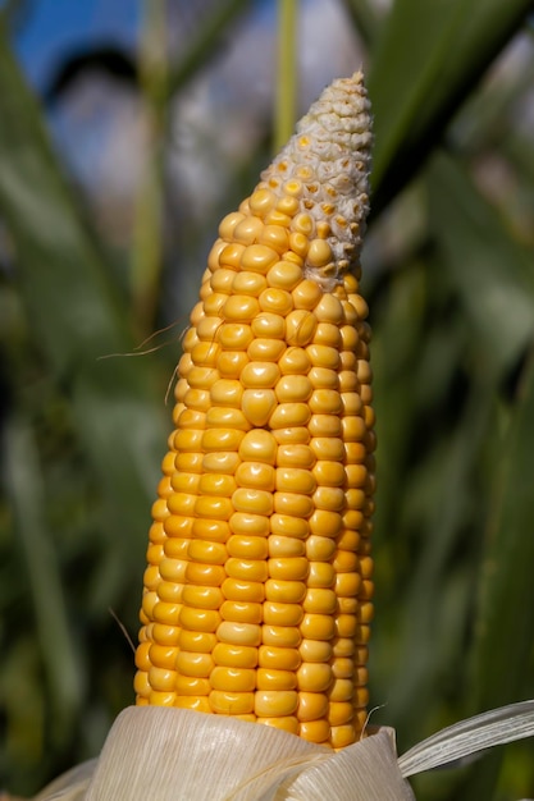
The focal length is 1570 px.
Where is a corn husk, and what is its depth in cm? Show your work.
Pixel: (228, 763)
Edges: (44, 791), (397, 768)
Span in pixels = √((397 - 44)² + (791 - 768)²) = 354 px
Physical span ≈ 7.0 cm
Depth = focal length × physical span / span in pixels = 1570 × 7.0 / 354 = 31.0 cm
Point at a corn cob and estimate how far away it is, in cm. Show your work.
Pixel: (273, 457)
Edges: (247, 718), (334, 83)
Span in pixels = √((334 - 247)² + (718 - 83)²) = 641 px
Physical span ≈ 13.5 cm
Depth = focal length × physical span / span in pixels = 1570 × 13.5 / 641 = 33.1 cm
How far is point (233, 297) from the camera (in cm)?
33.4
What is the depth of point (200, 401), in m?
0.337
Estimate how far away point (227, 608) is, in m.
0.328
